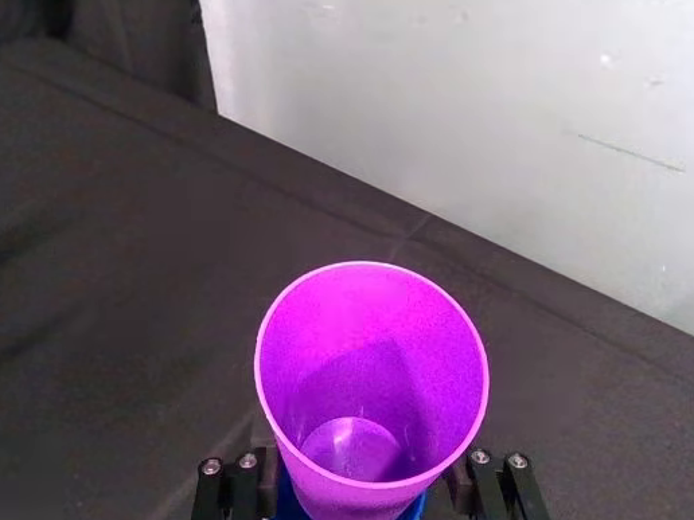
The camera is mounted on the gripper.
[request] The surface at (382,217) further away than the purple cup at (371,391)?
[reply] Yes
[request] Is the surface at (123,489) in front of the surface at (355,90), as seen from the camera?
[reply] Yes
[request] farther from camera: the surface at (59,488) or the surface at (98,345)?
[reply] The surface at (98,345)
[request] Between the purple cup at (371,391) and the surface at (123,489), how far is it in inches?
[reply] 6.7 inches
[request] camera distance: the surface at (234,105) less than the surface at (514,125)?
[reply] No
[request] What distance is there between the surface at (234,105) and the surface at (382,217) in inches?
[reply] 24.6 inches
